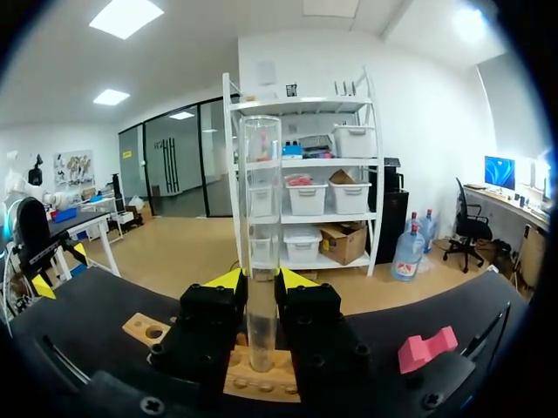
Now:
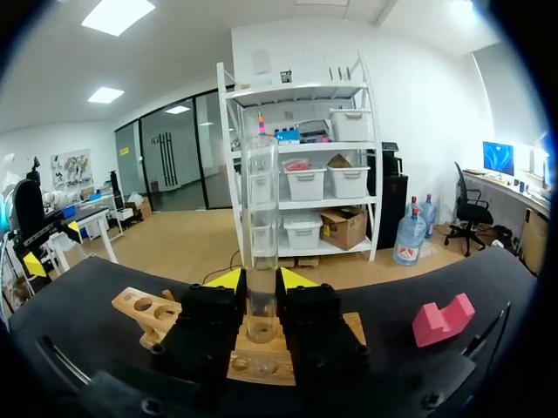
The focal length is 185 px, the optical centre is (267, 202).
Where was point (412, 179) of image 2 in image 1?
[413, 195]
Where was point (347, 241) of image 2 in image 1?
[346, 256]
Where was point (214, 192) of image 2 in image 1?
[215, 200]
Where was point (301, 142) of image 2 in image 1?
[304, 157]
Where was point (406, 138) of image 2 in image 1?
[408, 153]
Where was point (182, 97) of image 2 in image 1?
[187, 104]
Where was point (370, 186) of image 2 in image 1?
[371, 202]
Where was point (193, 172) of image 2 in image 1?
[195, 179]
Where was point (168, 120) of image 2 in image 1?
[172, 126]
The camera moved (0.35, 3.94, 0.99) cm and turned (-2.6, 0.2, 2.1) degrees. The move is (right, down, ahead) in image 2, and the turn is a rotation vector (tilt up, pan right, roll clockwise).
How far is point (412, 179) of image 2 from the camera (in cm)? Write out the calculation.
Match in image 1: (413, 195)
Lens distortion: too large to triangulate
Depth by eye ≈ 154.3 cm
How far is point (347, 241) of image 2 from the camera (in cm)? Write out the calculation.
Match in image 1: (346, 256)
Lens distortion: too large to triangulate
Depth by eye ≈ 133.0 cm
